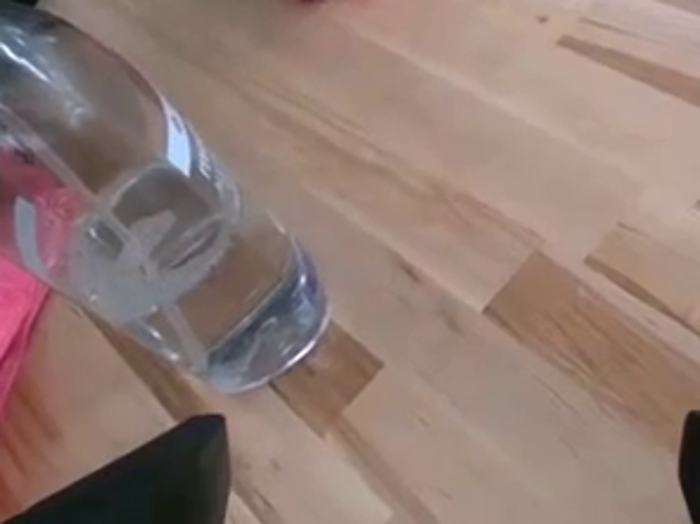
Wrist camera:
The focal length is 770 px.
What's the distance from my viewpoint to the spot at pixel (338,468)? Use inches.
about 13.0 in
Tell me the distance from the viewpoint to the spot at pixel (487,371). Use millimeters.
about 325 mm
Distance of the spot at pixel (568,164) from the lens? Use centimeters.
about 35.8 cm
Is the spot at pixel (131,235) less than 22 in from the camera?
yes
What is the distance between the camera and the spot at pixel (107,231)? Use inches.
about 10.5 in
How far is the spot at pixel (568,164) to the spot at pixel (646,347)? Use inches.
about 3.9 in
